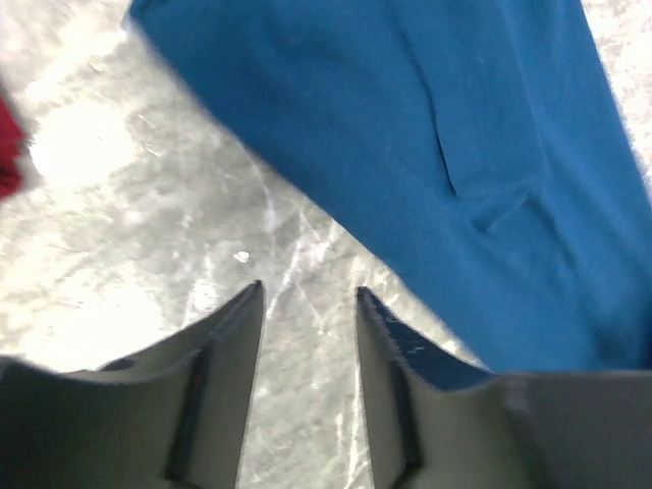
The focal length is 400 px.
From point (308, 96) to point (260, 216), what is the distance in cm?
7.1

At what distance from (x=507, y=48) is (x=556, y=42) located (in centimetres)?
4.8

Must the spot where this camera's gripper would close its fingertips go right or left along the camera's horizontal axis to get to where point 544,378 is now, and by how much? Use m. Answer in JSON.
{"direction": "right", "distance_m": 0.024}

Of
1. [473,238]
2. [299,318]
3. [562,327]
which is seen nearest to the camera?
[299,318]

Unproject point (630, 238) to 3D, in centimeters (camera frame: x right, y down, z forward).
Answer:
(25.3, -0.7, 32.6)

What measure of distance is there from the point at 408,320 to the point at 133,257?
0.603 feet

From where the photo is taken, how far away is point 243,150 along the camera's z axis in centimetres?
21.3

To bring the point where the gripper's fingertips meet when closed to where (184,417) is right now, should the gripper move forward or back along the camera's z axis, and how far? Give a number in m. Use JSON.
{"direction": "back", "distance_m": 0.083}

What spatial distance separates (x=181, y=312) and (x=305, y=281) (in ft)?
0.242

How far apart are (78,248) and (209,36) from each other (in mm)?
122

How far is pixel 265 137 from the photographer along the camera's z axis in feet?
0.696

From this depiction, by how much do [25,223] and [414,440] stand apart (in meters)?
0.204

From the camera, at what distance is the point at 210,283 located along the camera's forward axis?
225 mm

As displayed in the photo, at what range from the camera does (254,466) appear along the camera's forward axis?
268 millimetres

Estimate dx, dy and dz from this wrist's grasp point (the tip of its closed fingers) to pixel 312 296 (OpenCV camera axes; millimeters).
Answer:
(-2, 14, 102)

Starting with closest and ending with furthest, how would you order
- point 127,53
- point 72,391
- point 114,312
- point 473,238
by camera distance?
point 72,391
point 127,53
point 114,312
point 473,238

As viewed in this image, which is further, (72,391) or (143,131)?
(143,131)

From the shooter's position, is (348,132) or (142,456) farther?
(348,132)

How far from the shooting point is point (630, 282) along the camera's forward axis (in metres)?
0.338

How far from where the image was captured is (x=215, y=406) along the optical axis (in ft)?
0.276

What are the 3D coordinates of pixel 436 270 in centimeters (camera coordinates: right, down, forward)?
(7.6, 1.6, 27.0)

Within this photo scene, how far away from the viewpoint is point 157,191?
0.665 feet

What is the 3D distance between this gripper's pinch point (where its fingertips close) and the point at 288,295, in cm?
9.8

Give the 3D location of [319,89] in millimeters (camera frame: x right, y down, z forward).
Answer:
(-3, -86, 216)

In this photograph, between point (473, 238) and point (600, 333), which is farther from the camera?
point (600, 333)

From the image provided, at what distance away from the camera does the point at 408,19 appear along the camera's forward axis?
22.2 cm

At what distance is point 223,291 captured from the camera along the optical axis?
0.229m
